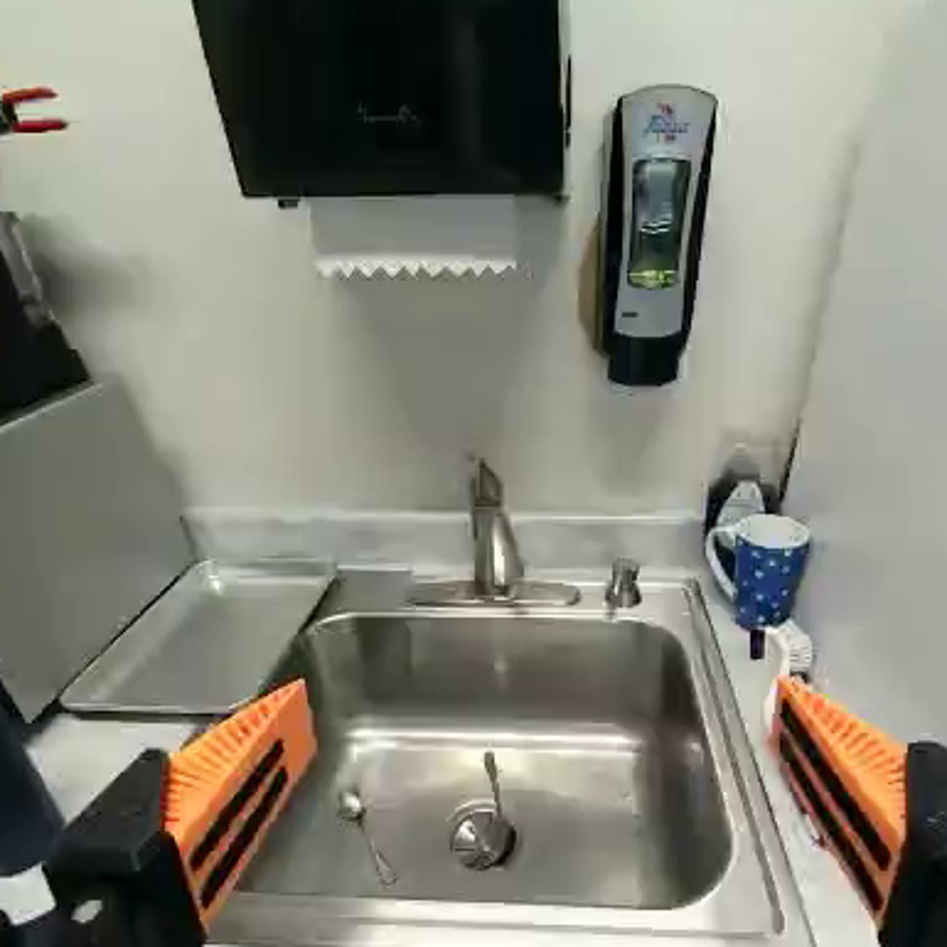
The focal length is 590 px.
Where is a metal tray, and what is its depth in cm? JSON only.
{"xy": [200, 653], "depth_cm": 78.7}
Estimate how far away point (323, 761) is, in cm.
86.6
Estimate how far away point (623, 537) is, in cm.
92.2
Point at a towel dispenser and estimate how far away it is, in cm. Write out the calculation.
Location: (375, 70)
Opposite edges: (210, 72), (566, 72)
Span in the image = 566 − 210 = 356 px
Actual span ≈ 29.8 cm
Depth = focal length × actual span ÷ span in the image = 590 × 29.8 ÷ 356 = 49.4 cm
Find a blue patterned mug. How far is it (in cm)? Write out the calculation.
Location: (768, 542)
Opposite edges: (748, 518), (784, 618)
Span in the image = √((784 − 748)² + (618 − 518)²) = 106 px
Actual span ≈ 13.7 cm
Depth = focal length × actual span ÷ span in the image = 590 × 13.7 ÷ 106 = 76.3 cm
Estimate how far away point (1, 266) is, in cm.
62.3
